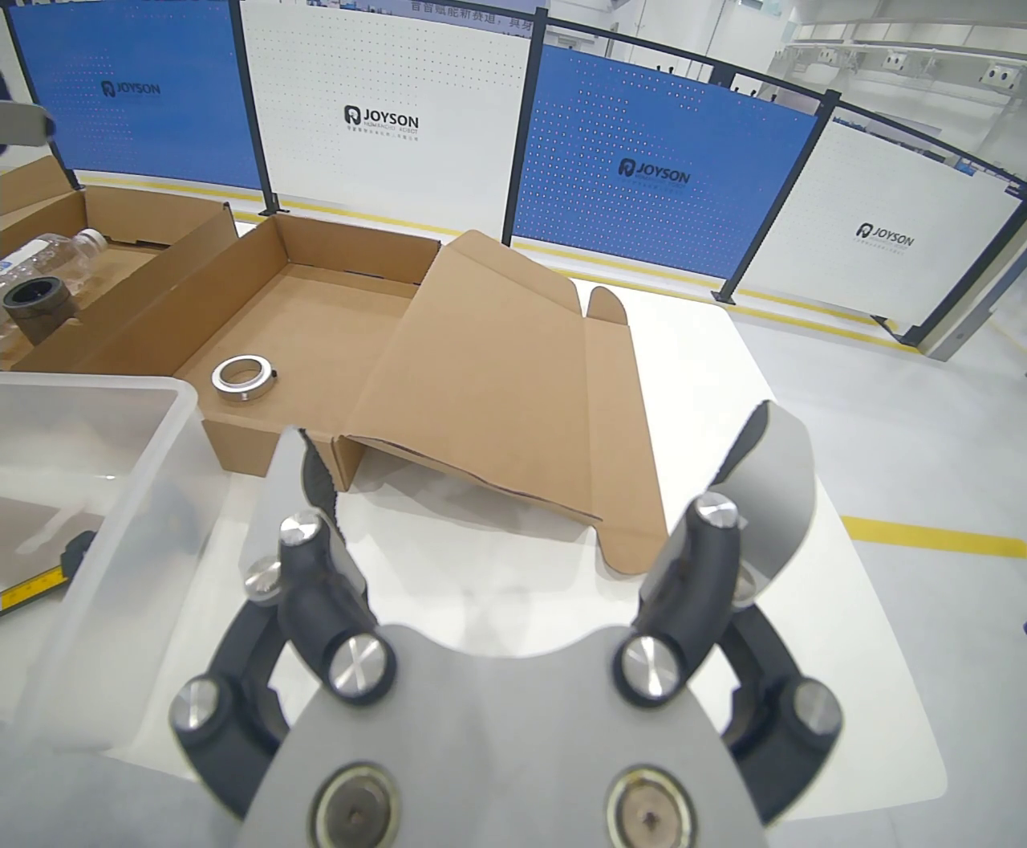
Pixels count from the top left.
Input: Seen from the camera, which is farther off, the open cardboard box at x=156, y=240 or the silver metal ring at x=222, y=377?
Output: the open cardboard box
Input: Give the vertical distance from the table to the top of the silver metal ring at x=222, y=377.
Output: ~1.6 cm
